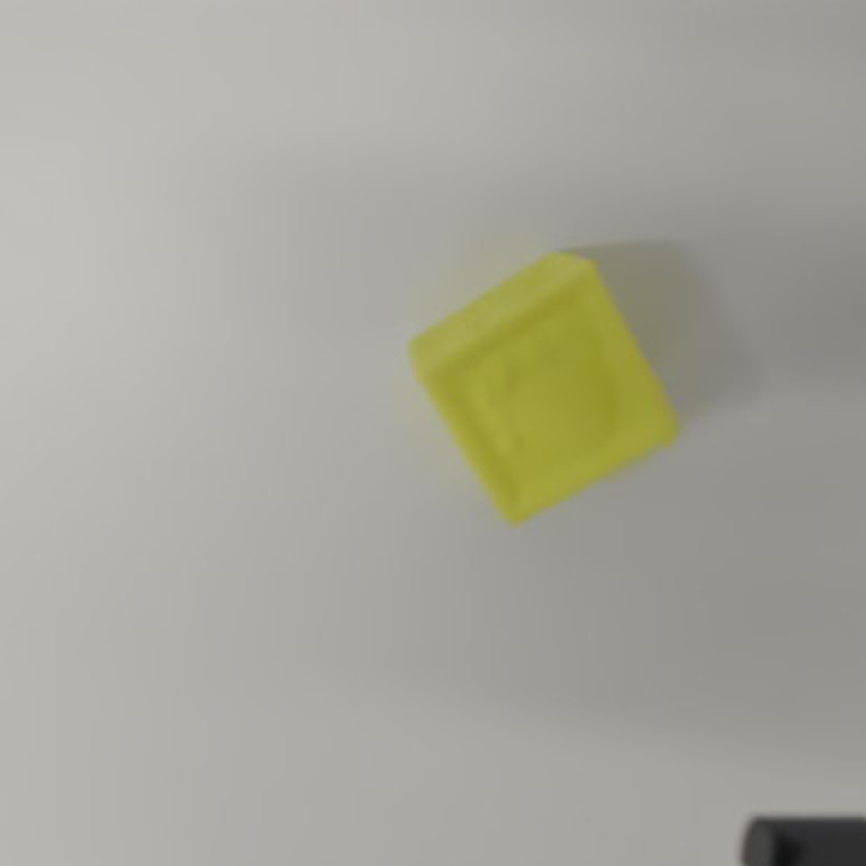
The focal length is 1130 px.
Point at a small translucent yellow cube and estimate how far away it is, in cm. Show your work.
Position in the image: (547, 392)
Edge pixels: (491, 292), (593, 479)
Apparent size = √((593 - 491)² + (479 - 292)²) = 213 px
Real size ≈ 6.4 cm
Distance from the camera = focal length × real size / apparent size = 1130 × 6.4 / 213 = 34.0 cm
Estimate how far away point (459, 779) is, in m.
0.408
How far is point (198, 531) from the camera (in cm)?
38.4
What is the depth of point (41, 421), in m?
0.374
